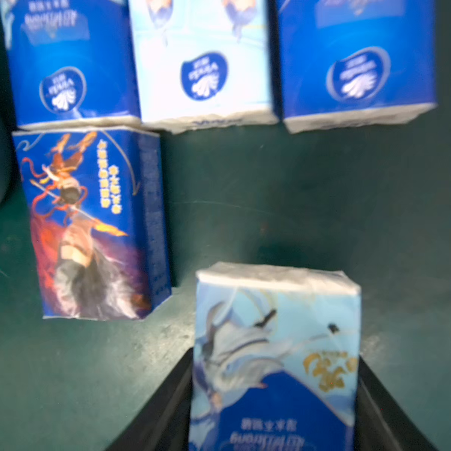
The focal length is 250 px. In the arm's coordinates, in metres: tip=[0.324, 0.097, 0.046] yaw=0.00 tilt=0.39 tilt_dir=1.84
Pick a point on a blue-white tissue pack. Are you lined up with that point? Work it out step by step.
Blue-white tissue pack: at (277, 317)
Spot straight below the gripper: (260, 367)
Gap right in the image ≈ 0.007 m
Gap up in the image ≈ 0.028 m
Image right, in the arm's axes = (cos(yaw), sin(yaw)) = (cos(0.00), sin(0.00)) = (1.000, 0.000)
Image up, in the arm's axes = (-sin(yaw), cos(yaw)) = (0.000, 1.000)
Move = gap right · image right + gap up · image up = 0.007 · (1.000, 0.000) + 0.028 · (0.000, 1.000) = (0.007, 0.028) m
Goal = tip + move = (0.324, 0.097) + (0.007, 0.028) = (0.331, 0.125) m
Length of the move = √(0.007² + 0.028²) = 0.029 m
Lined up (within 0.02 m)? 0.029 ≥ 0.02, so no
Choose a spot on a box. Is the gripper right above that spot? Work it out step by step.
Box: at (90, 171)
Spot straight below the gripper: (260, 367)
Gap right in the image ≈ -0.070 m
Gap up in the image ≈ 0.069 m
Image right, in the arm's axes = (cos(yaw), sin(yaw)) = (cos(0.00), sin(0.00)) = (1.000, 0.000)
Image up, in the arm's axes = (-sin(yaw), cos(yaw)) = (0.000, 1.000)
Move = gap right · image right + gap up · image up = -0.070 · (1.000, 0.000) + 0.069 · (0.000, 1.000) = (-0.070, 0.069) m
Goal = tip + move = (0.324, 0.097) + (-0.070, 0.069) = (0.254, 0.166) m
Length of the move = √((-0.070)² + 0.069²) = 0.098 m
Lined up (within 0.02 m)? 0.098 ≥ 0.02, so no
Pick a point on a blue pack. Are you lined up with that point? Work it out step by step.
Blue pack: at (67, 40)
Spot straight below the gripper: (260, 367)
Gap right in the image ≈ -0.075 m
Gap up in the image ≈ 0.115 m
Image right, in the arm's axes = (cos(yaw), sin(yaw)) = (cos(0.00), sin(0.00)) = (1.000, 0.000)
Image up, in the arm's axes = (-sin(yaw), cos(yaw)) = (0.000, 1.000)
Move = gap right · image right + gap up · image up = -0.075 · (1.000, 0.000) + 0.115 · (0.000, 1.000) = (-0.075, 0.115) m
Goal = tip + move = (0.324, 0.097) + (-0.075, 0.115) = (0.249, 0.212) m
Length of the move = √((-0.075)² + 0.115²) = 0.137 m
Lined up (within 0.02 m)? 0.137 ≥ 0.02, so no
